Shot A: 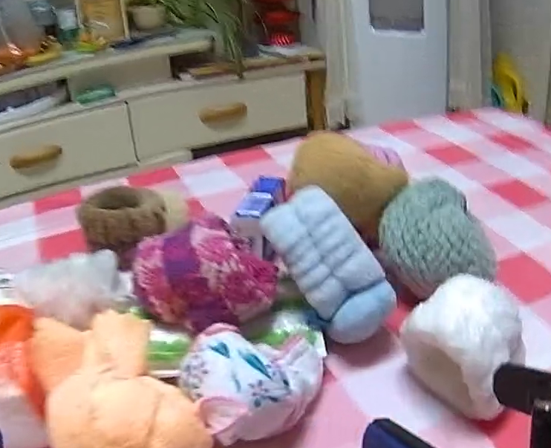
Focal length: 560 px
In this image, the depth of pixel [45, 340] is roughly 0.250 m.
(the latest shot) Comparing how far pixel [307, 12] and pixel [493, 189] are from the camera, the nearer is pixel [493, 189].
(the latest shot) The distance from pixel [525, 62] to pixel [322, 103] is 0.825 m.
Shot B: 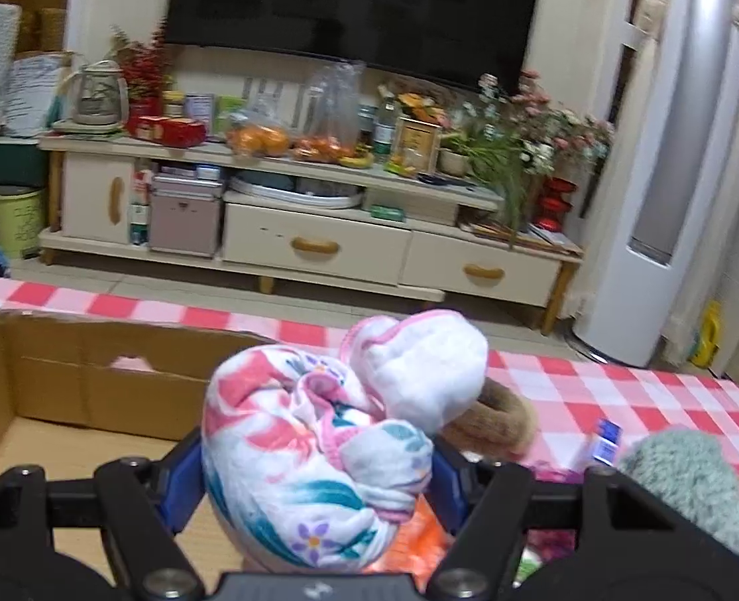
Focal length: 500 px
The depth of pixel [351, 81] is 1.252 m.
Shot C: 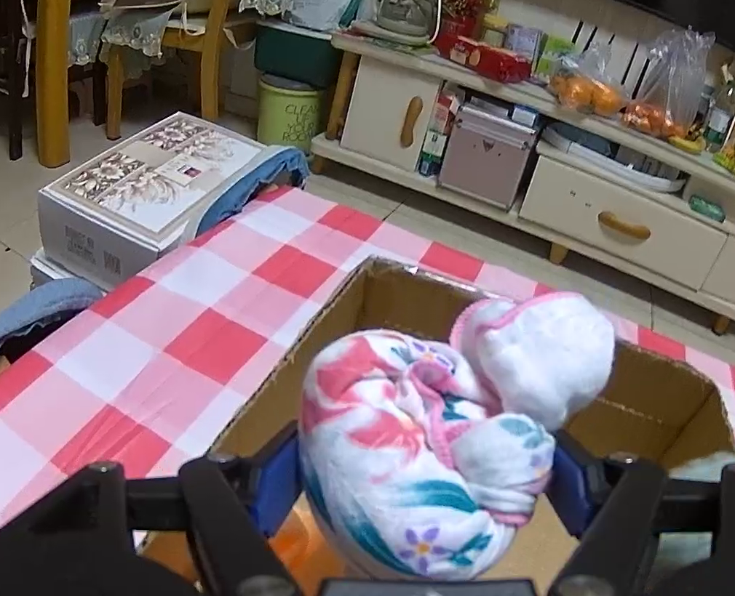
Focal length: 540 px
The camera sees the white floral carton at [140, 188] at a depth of 0.484 m.
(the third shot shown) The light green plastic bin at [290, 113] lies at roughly 1.468 m from the camera.
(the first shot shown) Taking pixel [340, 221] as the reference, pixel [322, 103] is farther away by 1.290 m.
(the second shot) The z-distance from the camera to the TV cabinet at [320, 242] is 1.346 m.
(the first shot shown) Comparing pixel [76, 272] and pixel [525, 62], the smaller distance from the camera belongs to pixel [76, 272].
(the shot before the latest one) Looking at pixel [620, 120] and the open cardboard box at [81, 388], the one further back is pixel [620, 120].
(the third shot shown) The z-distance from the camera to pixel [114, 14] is 1.221 m.
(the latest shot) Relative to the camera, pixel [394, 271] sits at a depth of 0.272 m.
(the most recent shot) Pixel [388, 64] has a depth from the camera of 1.269 m.
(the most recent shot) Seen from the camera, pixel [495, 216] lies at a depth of 1.320 m.
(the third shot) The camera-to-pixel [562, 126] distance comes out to 1.232 m.
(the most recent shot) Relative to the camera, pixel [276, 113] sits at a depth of 1.481 m.
